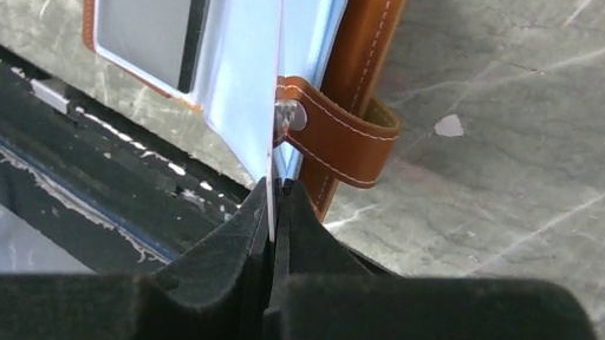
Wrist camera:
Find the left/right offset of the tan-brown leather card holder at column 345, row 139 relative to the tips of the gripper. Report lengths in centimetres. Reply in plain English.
I need to move sideways to line up with the tan-brown leather card holder at column 345, row 139, and the move is 1.8 centimetres right.
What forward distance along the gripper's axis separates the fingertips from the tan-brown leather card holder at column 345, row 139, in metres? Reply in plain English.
The fingertips would come level with the tan-brown leather card holder at column 345, row 139 after a forward move of 0.006 metres.
